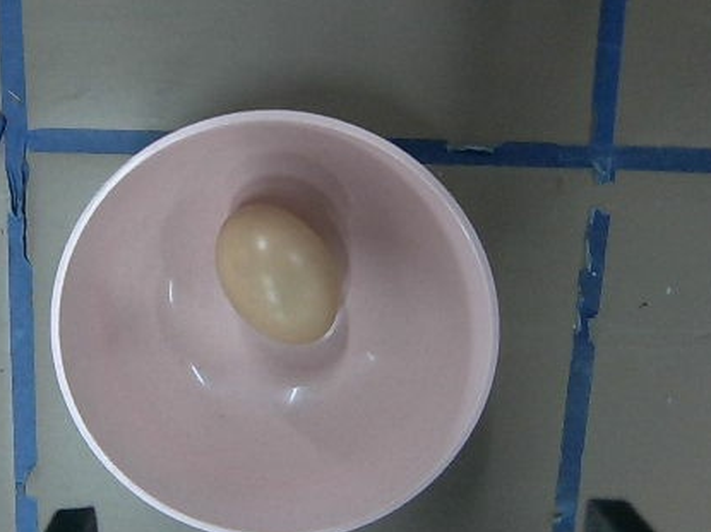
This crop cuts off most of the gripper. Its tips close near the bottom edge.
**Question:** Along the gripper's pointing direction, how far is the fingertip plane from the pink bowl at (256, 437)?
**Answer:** ~15.1 cm

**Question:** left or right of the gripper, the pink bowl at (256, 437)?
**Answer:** left

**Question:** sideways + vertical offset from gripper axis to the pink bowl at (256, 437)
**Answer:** left by 1.9 cm and down by 3.6 cm

